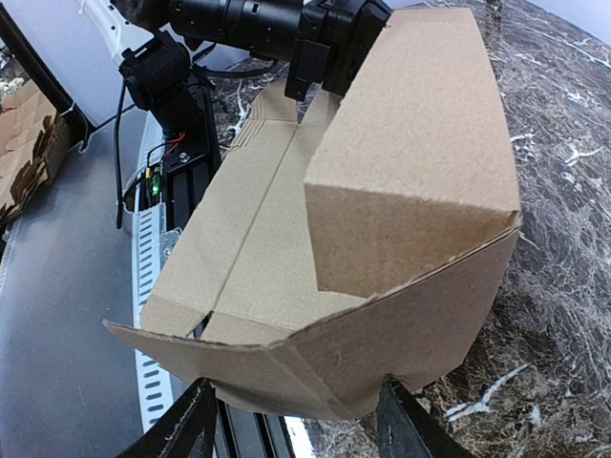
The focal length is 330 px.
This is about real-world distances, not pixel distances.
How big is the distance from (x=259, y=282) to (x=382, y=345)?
0.409 ft

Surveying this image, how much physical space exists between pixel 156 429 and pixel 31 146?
880mm

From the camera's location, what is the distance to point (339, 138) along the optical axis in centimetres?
7.9

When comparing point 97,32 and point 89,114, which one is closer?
point 97,32

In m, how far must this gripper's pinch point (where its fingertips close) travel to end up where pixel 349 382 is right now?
0.02

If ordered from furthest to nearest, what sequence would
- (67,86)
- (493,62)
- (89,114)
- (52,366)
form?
1. (89,114)
2. (67,86)
3. (493,62)
4. (52,366)

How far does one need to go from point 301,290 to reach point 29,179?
65.4cm

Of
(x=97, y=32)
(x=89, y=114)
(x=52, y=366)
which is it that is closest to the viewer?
(x=52, y=366)

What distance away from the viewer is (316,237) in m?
0.08

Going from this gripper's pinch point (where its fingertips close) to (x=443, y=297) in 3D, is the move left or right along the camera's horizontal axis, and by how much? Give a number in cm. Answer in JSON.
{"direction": "right", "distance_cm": 3.5}

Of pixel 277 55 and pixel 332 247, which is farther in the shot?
pixel 277 55

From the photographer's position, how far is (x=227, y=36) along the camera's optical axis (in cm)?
20.0

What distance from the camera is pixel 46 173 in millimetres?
508

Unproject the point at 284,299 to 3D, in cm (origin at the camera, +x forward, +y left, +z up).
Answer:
(18.5, 0.7, -4.0)

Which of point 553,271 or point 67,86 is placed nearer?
point 553,271

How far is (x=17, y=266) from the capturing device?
1.387 feet

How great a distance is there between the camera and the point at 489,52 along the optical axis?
38.4 cm

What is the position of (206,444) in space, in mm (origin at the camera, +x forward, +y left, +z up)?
(82, 27, -65)

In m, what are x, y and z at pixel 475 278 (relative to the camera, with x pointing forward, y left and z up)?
(0.070, -0.043, -0.012)

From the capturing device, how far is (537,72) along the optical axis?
33.5cm

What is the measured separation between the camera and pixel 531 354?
0.18m

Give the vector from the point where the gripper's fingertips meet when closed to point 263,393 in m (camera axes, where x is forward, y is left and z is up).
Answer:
(0.001, 0.011, 0.000)

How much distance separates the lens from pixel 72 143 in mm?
587

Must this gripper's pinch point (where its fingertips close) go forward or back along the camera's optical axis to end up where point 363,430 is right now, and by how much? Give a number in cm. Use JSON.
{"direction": "forward", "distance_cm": 9.9}

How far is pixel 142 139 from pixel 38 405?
421 mm

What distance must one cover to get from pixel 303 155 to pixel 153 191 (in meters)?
0.24

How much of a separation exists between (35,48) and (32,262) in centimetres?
41.0
